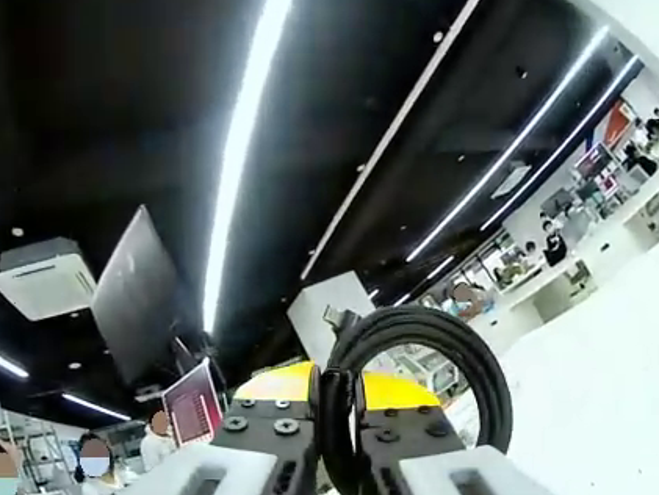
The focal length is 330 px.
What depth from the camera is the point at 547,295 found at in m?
2.46

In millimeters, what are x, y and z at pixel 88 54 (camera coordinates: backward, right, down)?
(-1370, -1515, -1160)

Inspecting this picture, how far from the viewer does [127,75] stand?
5.399ft

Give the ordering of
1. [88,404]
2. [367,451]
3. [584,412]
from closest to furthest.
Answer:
[367,451]
[584,412]
[88,404]

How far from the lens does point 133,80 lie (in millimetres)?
1693

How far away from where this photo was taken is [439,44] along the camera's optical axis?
7.686 ft

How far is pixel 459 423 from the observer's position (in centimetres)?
51.3

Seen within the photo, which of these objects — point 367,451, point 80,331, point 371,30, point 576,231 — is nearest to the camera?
point 367,451

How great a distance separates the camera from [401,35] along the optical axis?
2208 mm

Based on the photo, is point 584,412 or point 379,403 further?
point 584,412

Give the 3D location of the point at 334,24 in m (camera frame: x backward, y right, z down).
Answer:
(-1.947, 0.024, -1.568)

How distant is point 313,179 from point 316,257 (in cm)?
158.1

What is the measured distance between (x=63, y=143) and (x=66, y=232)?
3.190 feet

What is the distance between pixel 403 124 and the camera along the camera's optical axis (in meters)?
3.02

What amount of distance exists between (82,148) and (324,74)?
6.389 ft

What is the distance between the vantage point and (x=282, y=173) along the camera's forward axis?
118.78 inches

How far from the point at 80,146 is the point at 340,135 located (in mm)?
2243

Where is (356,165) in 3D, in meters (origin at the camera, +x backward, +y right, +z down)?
(-3.389, 0.278, -0.862)

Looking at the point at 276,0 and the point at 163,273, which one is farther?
the point at 276,0

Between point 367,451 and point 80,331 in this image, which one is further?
point 80,331

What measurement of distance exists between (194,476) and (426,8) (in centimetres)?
288.5

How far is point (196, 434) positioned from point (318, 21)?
238.7cm

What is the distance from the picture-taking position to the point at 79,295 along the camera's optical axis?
2444 millimetres
